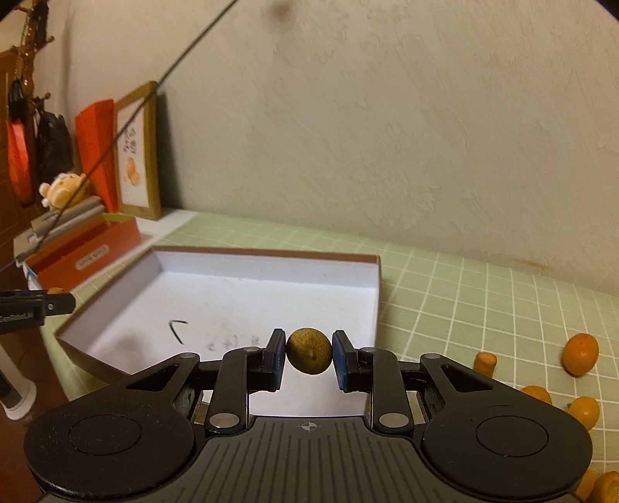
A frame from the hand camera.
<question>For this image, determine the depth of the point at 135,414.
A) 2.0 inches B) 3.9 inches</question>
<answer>A</answer>
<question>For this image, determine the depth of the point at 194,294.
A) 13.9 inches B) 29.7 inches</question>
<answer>A</answer>
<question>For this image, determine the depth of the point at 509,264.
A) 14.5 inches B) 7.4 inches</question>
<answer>A</answer>
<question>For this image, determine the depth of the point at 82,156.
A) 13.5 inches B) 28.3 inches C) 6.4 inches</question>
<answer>B</answer>
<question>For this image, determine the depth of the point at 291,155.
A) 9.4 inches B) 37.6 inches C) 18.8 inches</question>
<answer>C</answer>
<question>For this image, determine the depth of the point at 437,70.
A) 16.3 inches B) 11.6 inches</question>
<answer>B</answer>
